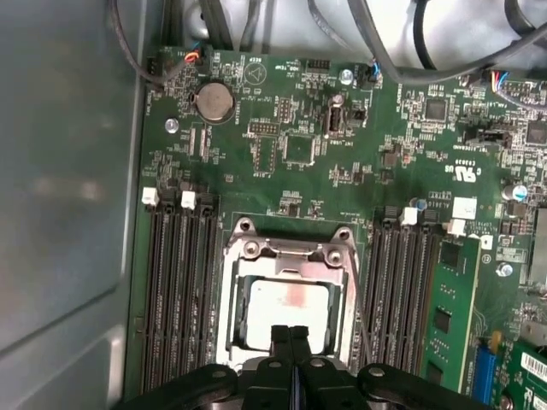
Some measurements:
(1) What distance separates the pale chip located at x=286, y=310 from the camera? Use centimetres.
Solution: 18.5 cm
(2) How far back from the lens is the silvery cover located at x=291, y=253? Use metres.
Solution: 0.186 m
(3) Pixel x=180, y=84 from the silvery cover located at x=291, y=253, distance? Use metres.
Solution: 0.112 m
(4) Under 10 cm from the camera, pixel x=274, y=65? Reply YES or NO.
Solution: NO
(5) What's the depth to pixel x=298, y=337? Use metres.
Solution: 0.139 m
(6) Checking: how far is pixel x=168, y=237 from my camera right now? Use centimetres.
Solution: 18.9 cm
